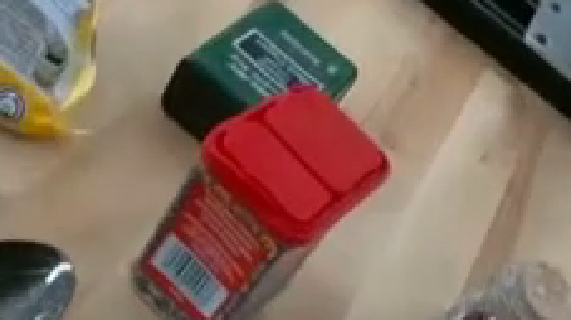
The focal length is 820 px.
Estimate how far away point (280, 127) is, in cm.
27.3
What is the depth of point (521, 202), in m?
0.461
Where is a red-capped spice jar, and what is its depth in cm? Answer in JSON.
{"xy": [245, 215], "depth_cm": 26.1}
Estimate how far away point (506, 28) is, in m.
0.522
